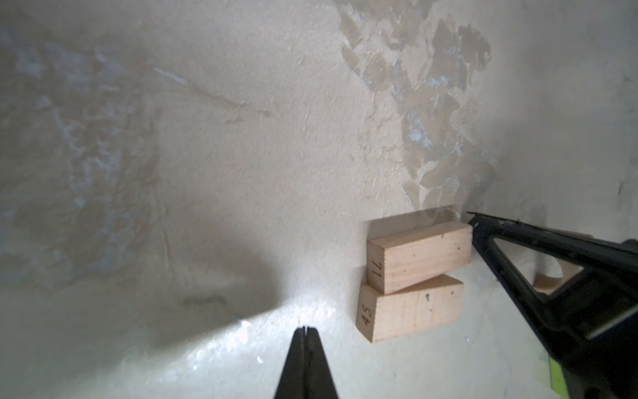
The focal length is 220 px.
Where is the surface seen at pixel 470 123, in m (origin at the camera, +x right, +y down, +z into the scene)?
(0.117, -0.046, 0.159)

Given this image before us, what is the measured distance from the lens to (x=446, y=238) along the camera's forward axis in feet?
0.448

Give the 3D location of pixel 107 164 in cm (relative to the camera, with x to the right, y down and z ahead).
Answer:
(-7.0, -0.9, 7.9)

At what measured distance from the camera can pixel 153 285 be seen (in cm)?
8.8

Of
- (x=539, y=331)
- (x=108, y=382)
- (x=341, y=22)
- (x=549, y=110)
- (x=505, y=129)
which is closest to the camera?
(x=108, y=382)

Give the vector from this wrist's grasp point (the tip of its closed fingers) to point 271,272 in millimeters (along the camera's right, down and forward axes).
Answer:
(-16, -15, 14)

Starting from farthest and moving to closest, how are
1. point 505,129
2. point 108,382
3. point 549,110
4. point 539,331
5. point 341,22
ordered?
point 549,110 → point 505,129 → point 539,331 → point 341,22 → point 108,382

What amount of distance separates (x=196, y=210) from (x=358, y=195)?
8.1 centimetres

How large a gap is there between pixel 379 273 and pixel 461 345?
5.03 inches

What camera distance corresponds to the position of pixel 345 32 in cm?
11.2

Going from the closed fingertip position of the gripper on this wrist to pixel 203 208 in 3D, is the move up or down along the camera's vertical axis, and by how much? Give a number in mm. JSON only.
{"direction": "up", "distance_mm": 45}

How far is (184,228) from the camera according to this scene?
3.57 inches

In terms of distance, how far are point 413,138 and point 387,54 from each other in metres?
0.047

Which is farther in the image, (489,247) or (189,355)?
(489,247)

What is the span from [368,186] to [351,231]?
2.6cm

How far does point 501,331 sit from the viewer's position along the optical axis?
0.672 feet

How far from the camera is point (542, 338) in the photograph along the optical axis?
0.131 metres

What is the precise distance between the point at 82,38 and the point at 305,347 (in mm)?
122

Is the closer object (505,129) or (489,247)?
(489,247)

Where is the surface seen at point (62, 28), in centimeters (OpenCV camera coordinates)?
(-7.8, -5.0, 7.1)

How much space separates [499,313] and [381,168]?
0.189m

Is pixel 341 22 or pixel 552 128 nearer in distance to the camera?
pixel 341 22

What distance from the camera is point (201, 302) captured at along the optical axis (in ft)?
0.316

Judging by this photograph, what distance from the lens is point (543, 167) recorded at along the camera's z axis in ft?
0.686

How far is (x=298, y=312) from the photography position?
116 mm

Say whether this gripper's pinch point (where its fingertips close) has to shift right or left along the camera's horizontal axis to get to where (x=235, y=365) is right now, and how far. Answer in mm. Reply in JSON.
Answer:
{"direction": "left", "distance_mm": 32}

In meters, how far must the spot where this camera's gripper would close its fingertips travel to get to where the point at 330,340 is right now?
0.044
